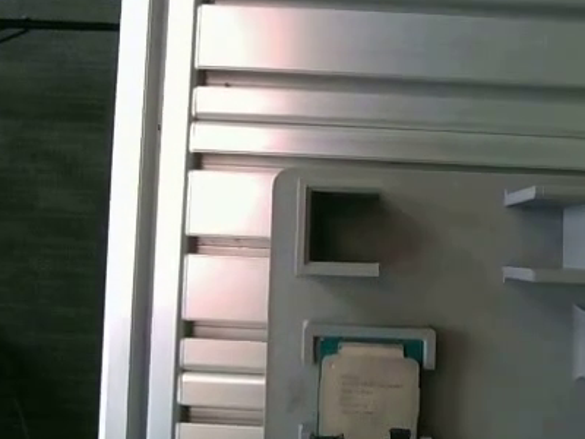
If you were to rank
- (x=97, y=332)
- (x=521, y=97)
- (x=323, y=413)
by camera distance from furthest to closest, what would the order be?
(x=97, y=332), (x=521, y=97), (x=323, y=413)

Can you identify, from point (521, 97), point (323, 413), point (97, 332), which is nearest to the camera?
point (323, 413)

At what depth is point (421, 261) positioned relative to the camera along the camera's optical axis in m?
0.26

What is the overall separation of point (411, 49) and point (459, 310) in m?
0.12

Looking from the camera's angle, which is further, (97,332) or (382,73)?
(97,332)

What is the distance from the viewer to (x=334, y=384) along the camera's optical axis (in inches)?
9.79

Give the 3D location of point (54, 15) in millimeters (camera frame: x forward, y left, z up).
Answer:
(1201, 477, 411)

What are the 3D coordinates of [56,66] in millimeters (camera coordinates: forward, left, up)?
(1194, 472, 306)

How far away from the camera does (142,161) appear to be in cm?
28.2

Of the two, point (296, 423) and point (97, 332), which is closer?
point (296, 423)

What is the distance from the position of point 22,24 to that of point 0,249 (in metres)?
0.43

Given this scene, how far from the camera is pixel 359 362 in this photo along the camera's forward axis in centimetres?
24.9

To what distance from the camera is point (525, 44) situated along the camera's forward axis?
27.1cm

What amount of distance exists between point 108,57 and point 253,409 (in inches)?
41.70

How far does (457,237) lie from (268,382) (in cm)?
10.9

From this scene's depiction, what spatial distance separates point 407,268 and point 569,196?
0.08m

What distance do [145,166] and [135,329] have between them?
7.8 cm

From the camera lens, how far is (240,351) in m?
0.28

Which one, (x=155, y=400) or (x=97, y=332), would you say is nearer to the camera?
(x=155, y=400)

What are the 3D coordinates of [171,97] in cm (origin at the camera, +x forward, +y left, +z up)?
(28.3, 5.7, 5.8)

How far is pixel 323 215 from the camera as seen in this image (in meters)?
0.27

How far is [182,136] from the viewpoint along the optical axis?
281mm

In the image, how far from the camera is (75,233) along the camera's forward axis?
1.17 m
